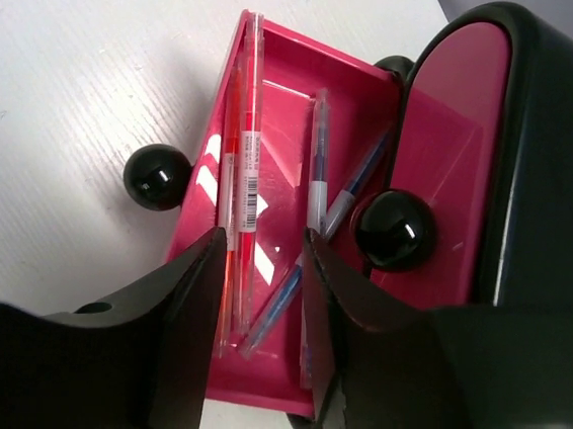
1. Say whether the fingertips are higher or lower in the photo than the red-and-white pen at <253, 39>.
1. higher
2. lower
2
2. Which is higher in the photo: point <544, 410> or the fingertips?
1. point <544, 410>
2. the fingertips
2
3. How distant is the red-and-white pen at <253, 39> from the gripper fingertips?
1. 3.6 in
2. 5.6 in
1
